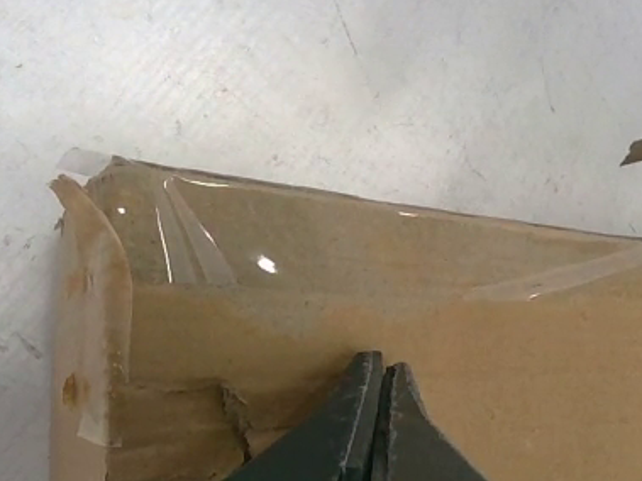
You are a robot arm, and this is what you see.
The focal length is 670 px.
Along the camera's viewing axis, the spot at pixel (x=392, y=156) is 24 cm out.
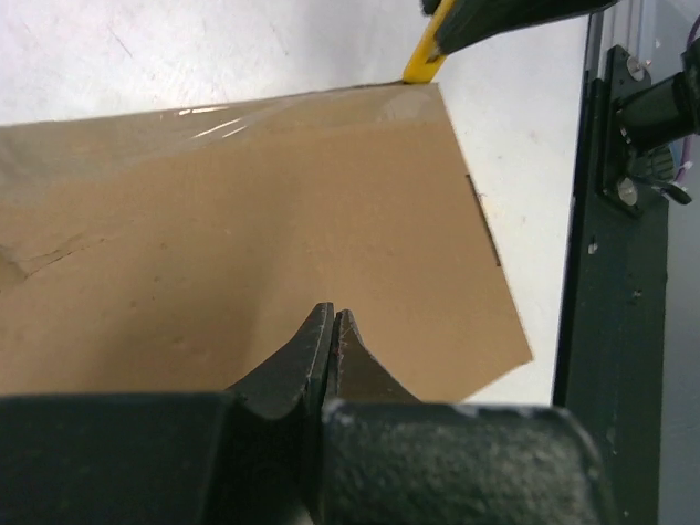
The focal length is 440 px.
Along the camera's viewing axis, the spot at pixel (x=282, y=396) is 7 cm out.
